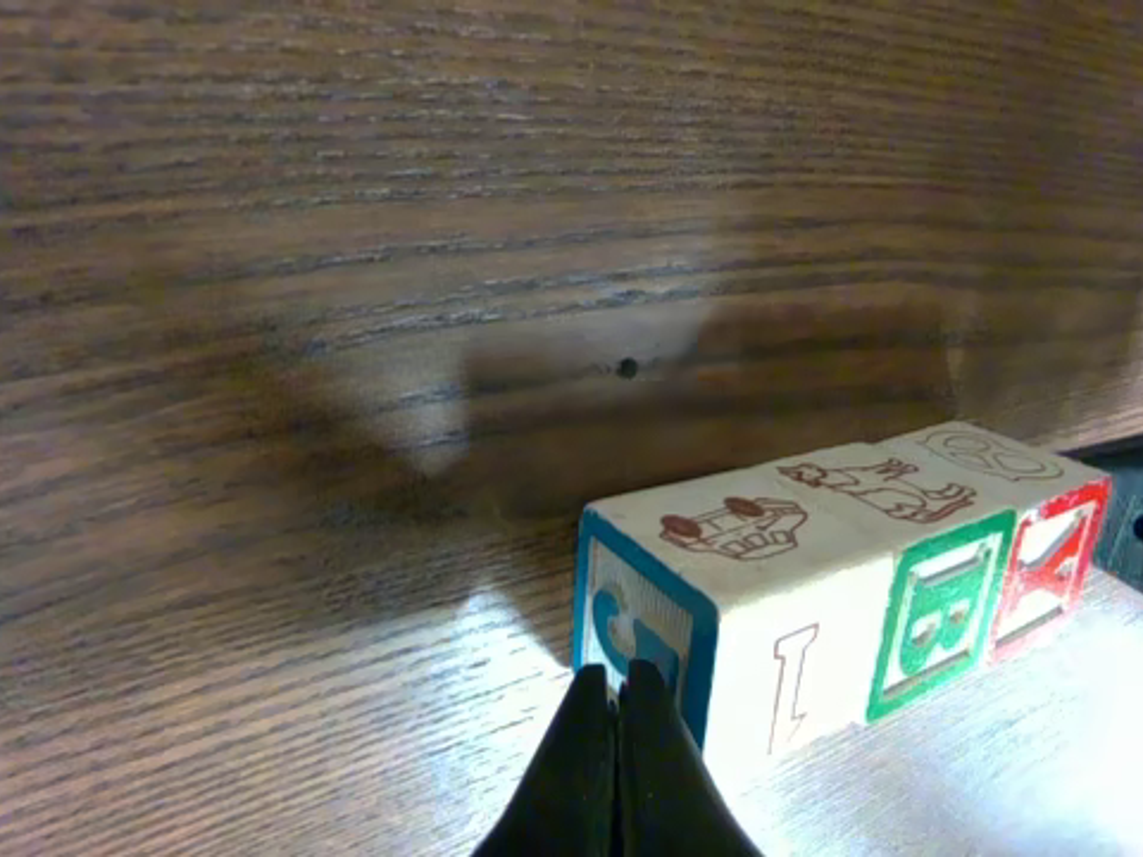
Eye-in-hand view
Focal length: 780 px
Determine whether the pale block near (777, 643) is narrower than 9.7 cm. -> Yes.
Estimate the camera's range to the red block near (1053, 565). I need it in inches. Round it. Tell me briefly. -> The camera sees the red block near (1053, 565) at a depth of 5 in.
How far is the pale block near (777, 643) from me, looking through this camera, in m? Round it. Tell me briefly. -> The z-distance from the camera to the pale block near (777, 643) is 0.09 m.
